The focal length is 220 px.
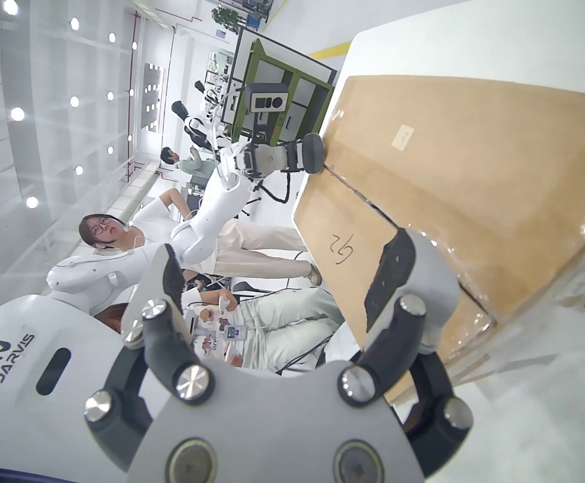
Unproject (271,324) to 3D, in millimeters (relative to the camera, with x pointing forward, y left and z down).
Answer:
(1060, 57, 435)

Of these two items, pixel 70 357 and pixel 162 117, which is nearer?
pixel 70 357

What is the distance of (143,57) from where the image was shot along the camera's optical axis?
16.734 ft

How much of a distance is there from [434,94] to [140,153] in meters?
7.223

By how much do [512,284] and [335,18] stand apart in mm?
2947

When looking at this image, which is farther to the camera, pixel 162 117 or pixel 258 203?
pixel 162 117

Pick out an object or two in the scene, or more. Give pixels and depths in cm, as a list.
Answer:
- box (359, 226): 24.0 cm

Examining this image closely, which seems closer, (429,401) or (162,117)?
(429,401)

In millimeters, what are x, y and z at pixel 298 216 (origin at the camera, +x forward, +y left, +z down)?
(401, -27, -32)

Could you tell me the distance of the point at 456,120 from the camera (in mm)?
145

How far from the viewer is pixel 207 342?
104.0cm

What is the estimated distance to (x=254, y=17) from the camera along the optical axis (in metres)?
4.514

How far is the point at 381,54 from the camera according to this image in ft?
1.485

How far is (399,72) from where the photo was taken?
1.329 feet

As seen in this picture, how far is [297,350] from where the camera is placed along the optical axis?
0.912m

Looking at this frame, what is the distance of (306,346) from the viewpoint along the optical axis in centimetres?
91.2

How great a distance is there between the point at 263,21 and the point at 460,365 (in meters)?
6.492

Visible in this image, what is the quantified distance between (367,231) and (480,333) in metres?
0.128
